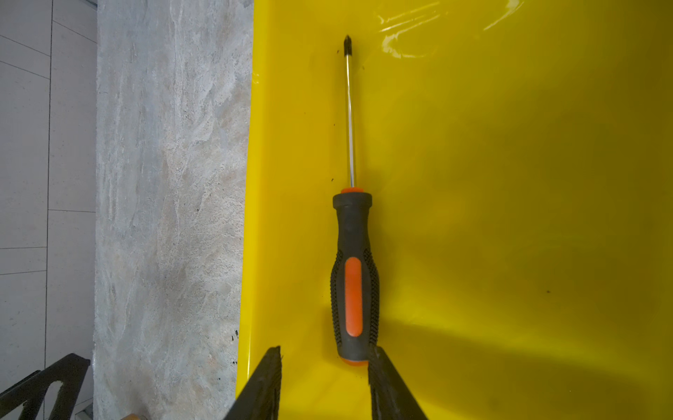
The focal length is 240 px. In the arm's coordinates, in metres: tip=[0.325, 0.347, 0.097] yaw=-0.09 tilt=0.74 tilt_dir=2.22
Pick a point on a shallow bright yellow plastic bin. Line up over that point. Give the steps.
Shallow bright yellow plastic bin: at (509, 181)
Spot straight below the gripper: (365, 322)
Error right in the image ≈ 0.069 m
Error up in the image ≈ 0.070 m
Image right, in the arm's axes = (cos(yaw), sin(yaw)) = (cos(-0.09), sin(-0.09)) = (0.996, -0.090)
Image up, in the arm's axes = (-sin(yaw), cos(yaw)) = (0.090, 0.996)
Move = error right × image right + error up × image up = 0.069 × (0.996, -0.090) + 0.070 × (0.090, 0.996) = (0.075, 0.064) m
Target = tip + move = (0.325, 0.347) + (0.075, 0.064) = (0.400, 0.411) m
Length of the move = √(0.075² + 0.064²) = 0.099 m
Lined up to begin with (within 0.02 m)? 0.099 ≥ 0.02, so no
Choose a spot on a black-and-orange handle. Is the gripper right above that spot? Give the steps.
Black-and-orange handle: at (352, 276)
Spot straight below the gripper: (365, 322)
Error right in the image ≈ -0.007 m
Error up in the image ≈ 0.022 m
Image right, in the arm's axes = (cos(yaw), sin(yaw)) = (cos(-0.09), sin(-0.09)) = (0.996, -0.090)
Image up, in the arm's axes = (-sin(yaw), cos(yaw)) = (0.090, 0.996)
Move = error right × image right + error up × image up = -0.007 × (0.996, -0.090) + 0.022 × (0.090, 0.996) = (-0.005, 0.023) m
Target = tip + move = (0.325, 0.347) + (-0.005, 0.023) = (0.320, 0.370) m
Length of the move = √((-0.005)² + 0.023²) = 0.024 m
Lined up (within 0.02 m)? 0.024 ≥ 0.02, so no
